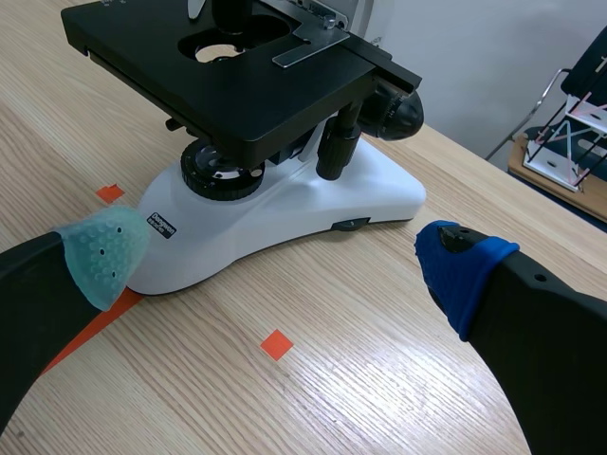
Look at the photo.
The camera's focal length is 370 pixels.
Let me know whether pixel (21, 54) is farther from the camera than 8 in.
yes

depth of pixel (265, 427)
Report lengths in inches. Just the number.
10.3

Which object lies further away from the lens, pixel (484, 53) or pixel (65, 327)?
pixel (484, 53)

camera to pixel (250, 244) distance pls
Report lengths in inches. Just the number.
12.3

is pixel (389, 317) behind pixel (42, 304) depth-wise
yes

